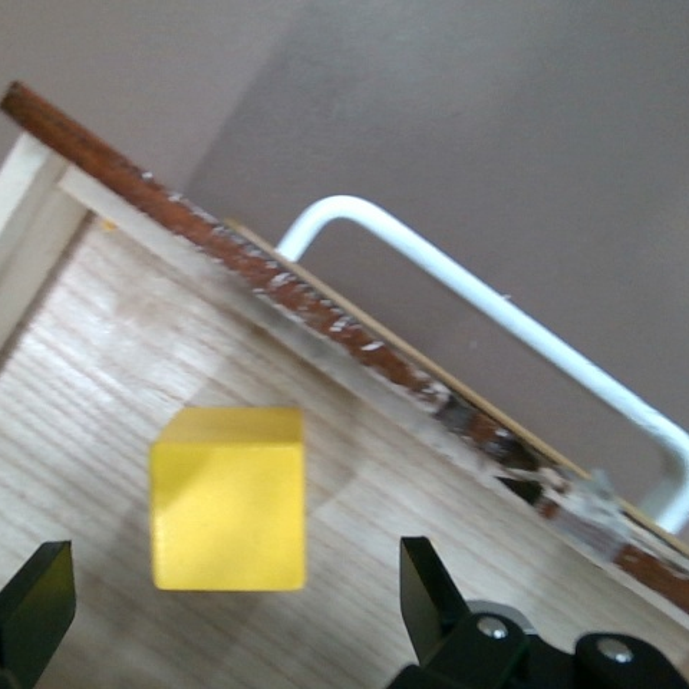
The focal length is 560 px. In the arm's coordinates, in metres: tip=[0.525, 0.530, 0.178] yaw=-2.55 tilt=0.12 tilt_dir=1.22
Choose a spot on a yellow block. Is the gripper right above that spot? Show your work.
Yellow block: at (227, 467)
Where the gripper would land: (240, 536)
Error right in the picture: about -0.004 m
Error up in the picture: about 0.023 m
Picture right, in the arm's axes = (cos(yaw), sin(yaw)) = (cos(-2.55), sin(-2.55)) = (-0.830, -0.558)
Picture up, in the arm's axes = (-sin(yaw), cos(yaw)) = (0.558, -0.830)
Move = error right * picture right + error up * picture up = -0.004 * (-0.830, -0.558) + 0.023 * (0.558, -0.830) = (0.016, -0.017) m
Target = tip + move = (0.525, 0.530) + (0.016, -0.017) = (0.541, 0.513) m
Distance to move = sqrt(0.016^2 + (-0.017)^2) = 0.023 m
Lined up (within 0.02 m)? 0.023 >= 0.02, so no
